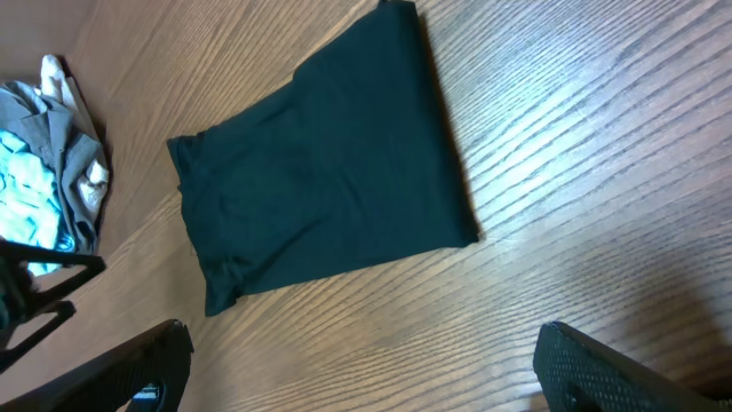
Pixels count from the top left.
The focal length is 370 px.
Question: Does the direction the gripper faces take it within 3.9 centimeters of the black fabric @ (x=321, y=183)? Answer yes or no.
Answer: No.

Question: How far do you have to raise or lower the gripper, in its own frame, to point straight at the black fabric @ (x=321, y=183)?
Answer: Down: 5.5 centimeters.

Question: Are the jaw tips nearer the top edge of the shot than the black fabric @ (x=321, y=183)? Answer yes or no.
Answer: No.

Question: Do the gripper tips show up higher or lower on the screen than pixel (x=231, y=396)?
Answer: Higher.

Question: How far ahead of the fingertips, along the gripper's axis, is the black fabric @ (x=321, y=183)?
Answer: 25.0 centimeters.

